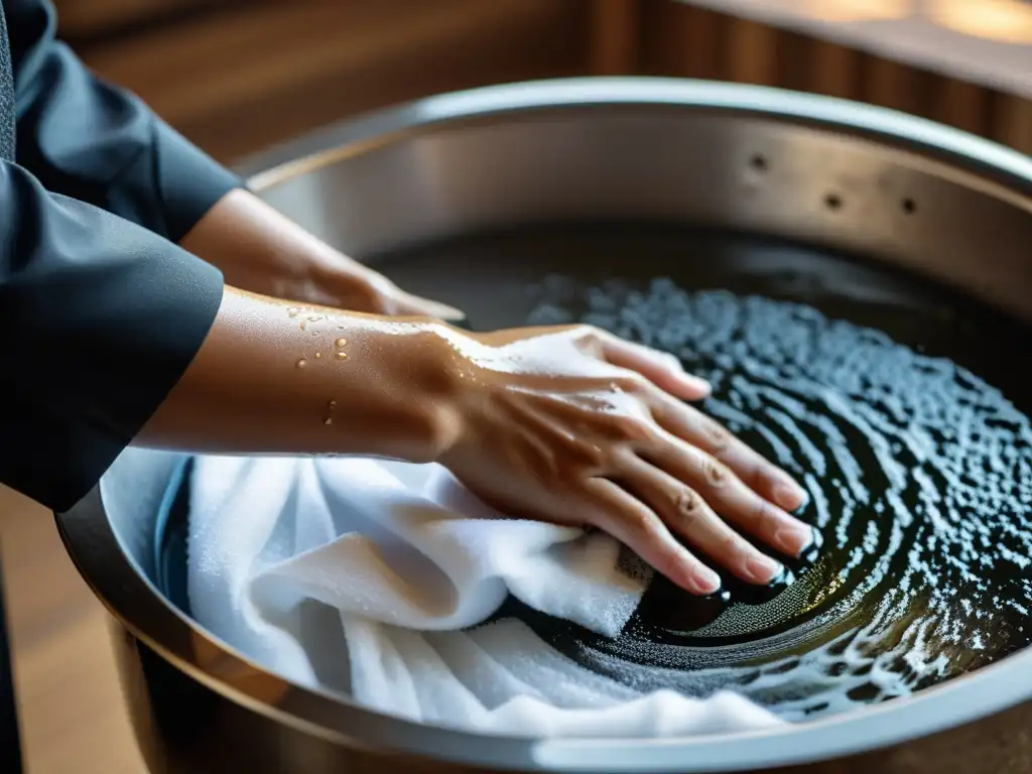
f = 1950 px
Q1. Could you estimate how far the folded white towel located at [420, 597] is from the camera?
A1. 85.4 cm.

